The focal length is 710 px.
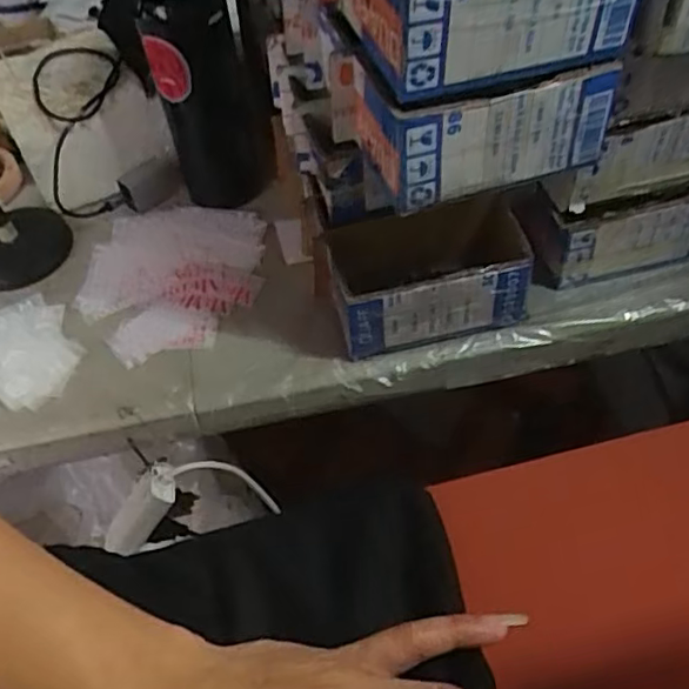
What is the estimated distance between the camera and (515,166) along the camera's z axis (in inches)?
18.54

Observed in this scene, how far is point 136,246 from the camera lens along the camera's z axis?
72.5cm

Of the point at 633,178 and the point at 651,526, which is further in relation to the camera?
the point at 633,178

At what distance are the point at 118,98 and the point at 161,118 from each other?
0.045 m

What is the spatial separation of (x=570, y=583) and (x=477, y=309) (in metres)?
0.286

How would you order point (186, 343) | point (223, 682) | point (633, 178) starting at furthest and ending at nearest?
1. point (186, 343)
2. point (633, 178)
3. point (223, 682)

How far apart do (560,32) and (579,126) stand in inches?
2.78

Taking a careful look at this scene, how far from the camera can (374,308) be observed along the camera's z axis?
54.9cm

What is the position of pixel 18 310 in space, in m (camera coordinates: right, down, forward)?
(-0.310, -0.032, 0.677)

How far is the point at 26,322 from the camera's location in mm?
668

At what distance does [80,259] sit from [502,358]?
1.420ft

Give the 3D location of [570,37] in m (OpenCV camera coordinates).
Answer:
(0.132, -0.180, 0.416)

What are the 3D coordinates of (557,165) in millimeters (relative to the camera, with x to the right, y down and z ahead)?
(145, -122, 483)

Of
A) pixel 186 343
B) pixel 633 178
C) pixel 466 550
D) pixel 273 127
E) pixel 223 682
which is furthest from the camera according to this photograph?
pixel 273 127

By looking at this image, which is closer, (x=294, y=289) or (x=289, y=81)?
(x=289, y=81)

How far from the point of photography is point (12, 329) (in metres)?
0.665

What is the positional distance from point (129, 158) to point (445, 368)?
399mm

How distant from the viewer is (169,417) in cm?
59.3

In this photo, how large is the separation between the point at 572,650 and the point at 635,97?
38.3 cm

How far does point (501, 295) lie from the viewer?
579 mm

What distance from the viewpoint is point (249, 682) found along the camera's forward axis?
0.284m

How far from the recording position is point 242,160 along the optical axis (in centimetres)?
78.6

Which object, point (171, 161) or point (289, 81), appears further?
point (171, 161)
